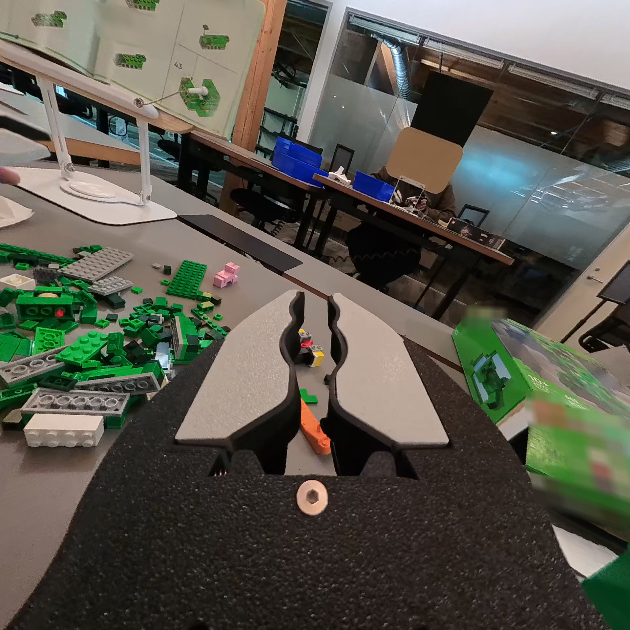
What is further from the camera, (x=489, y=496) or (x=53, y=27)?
(x=53, y=27)

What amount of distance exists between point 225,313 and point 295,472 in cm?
19.7

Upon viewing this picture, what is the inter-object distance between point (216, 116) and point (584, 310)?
4.342m

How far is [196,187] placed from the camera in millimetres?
2278

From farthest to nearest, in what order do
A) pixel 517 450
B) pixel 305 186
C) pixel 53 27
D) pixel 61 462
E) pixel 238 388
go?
pixel 305 186, pixel 53 27, pixel 517 450, pixel 61 462, pixel 238 388

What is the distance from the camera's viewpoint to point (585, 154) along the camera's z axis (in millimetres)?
2736

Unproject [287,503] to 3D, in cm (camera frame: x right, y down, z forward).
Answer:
(-0.5, 3.5, 4.9)

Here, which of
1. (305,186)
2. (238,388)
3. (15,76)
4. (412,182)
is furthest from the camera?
(15,76)

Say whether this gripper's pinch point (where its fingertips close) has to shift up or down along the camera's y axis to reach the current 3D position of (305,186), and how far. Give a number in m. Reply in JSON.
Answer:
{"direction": "up", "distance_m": 0.795}

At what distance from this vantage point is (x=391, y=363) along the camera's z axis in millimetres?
85

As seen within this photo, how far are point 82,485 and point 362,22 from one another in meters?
4.569

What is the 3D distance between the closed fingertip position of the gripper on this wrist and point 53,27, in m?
0.527

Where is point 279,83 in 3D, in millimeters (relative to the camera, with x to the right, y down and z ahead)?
(-510, -3350, 3825)

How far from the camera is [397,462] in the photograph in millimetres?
62

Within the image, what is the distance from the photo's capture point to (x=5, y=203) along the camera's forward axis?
0.316m

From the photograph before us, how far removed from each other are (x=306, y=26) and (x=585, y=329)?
511.8 cm

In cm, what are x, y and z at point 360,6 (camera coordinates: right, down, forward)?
(49.9, -341.3, 292.3)

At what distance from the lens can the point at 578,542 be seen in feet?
0.726

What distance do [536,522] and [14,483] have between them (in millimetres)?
218

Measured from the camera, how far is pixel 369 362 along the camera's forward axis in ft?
0.280

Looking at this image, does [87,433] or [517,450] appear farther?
[517,450]

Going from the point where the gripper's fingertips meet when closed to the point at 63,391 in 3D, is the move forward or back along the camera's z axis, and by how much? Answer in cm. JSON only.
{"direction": "forward", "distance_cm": 2.2}

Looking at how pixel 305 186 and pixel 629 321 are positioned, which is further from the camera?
pixel 629 321

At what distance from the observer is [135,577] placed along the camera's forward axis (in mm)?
40

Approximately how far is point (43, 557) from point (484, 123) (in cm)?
418.8

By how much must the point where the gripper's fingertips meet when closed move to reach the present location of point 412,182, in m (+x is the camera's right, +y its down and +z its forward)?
(0.538, -0.725, 1.320)

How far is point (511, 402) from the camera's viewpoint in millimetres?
284
